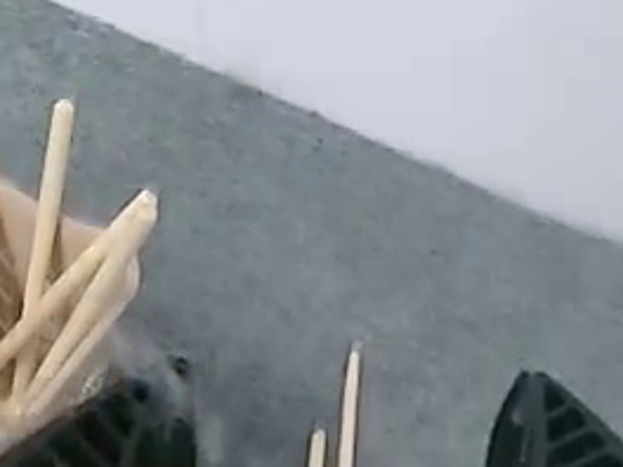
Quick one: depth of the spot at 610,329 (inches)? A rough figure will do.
That's 20 in.
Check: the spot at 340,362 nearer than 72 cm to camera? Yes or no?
Yes.
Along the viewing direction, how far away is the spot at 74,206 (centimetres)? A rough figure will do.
Depth: 49 cm.
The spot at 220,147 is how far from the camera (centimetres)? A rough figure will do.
Approximately 53 cm.
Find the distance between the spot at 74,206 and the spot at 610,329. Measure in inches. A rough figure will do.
10 in
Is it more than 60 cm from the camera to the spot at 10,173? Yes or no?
No.
